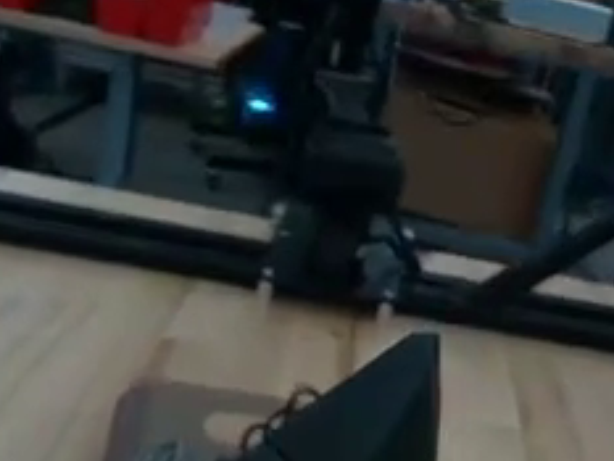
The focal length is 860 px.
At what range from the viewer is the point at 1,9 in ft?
7.49

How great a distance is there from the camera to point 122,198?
0.96 meters

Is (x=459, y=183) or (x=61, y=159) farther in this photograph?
(x=61, y=159)

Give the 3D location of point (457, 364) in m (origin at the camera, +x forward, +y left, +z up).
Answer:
(0.721, -0.128, -0.115)

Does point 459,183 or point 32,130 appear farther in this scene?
point 32,130

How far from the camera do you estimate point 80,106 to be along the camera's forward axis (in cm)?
363.3

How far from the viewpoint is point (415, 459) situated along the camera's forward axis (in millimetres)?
87

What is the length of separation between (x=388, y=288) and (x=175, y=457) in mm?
371

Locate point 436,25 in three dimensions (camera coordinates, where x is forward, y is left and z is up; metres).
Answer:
(2.400, -0.364, 0.581)

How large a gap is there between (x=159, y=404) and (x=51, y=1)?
6.804 feet

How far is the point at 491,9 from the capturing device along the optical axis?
244.3 cm

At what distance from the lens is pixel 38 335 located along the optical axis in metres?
0.68

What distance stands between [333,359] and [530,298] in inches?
9.63

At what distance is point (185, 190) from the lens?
3.42 m

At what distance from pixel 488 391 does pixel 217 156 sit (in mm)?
3049

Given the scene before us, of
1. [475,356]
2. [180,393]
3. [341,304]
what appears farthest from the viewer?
[341,304]

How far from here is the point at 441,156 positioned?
2547mm
